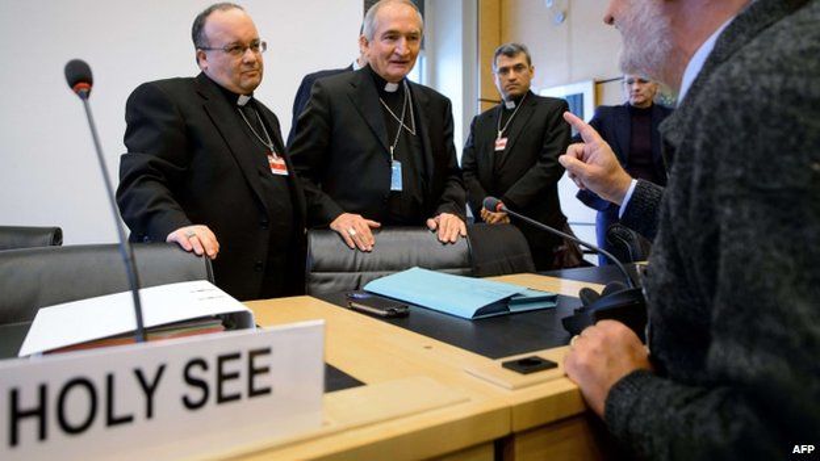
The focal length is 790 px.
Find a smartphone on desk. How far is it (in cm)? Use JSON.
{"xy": [376, 305], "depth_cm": 137.2}
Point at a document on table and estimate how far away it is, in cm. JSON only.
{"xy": [124, 319], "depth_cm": 97.7}
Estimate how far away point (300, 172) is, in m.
2.316
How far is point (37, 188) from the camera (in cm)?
278.3
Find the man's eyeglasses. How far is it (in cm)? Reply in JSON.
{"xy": [239, 49], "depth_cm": 216.3}
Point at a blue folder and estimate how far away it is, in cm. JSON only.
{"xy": [460, 293], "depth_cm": 140.5}
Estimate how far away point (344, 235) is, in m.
1.805
